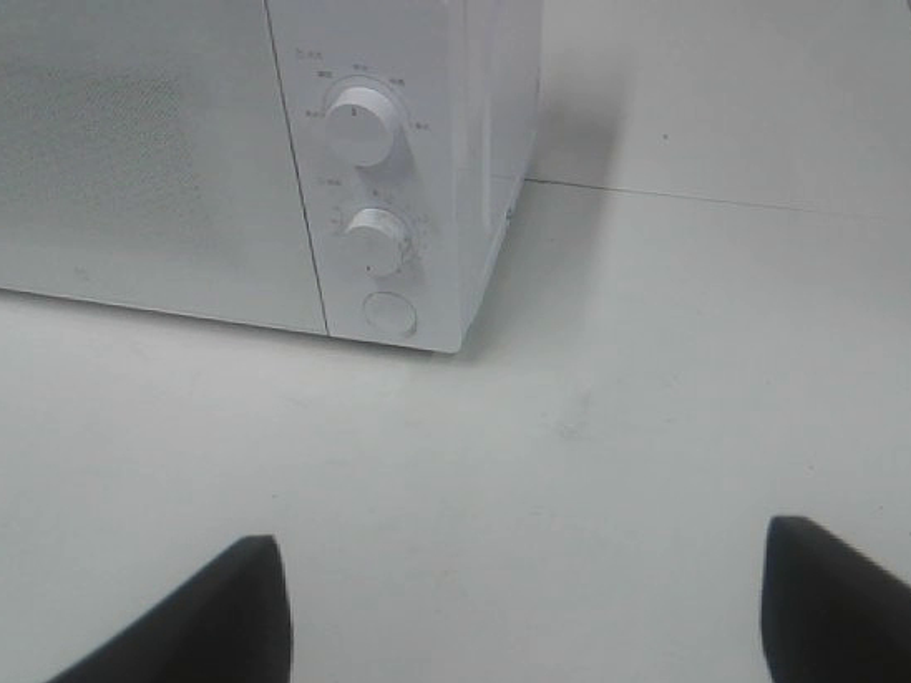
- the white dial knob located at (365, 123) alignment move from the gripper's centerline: Left: 6.8 cm; up: 3.7 cm.
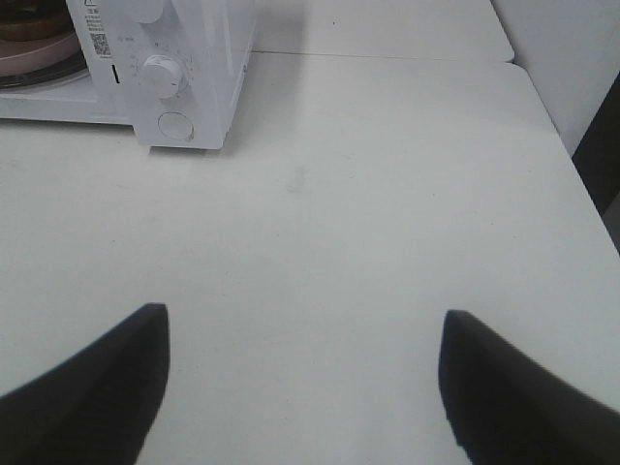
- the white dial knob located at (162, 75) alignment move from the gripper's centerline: Left: 12.9 cm; up: 3.3 cm.
